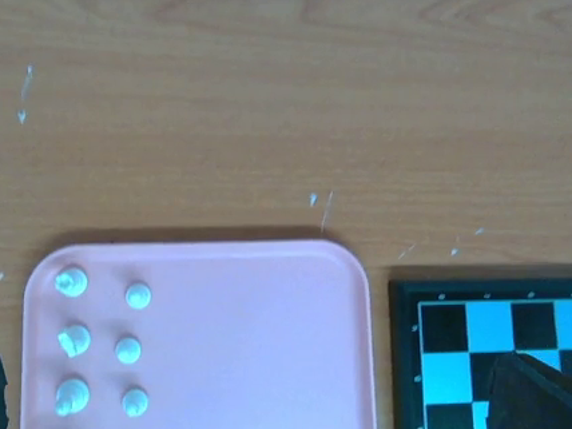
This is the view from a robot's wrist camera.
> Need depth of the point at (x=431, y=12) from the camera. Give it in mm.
398 mm.
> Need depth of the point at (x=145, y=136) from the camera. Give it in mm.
351 mm.
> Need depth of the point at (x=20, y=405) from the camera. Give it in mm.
315 mm.
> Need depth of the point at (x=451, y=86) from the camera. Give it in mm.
394 mm.
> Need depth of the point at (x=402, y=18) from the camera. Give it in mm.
394 mm.
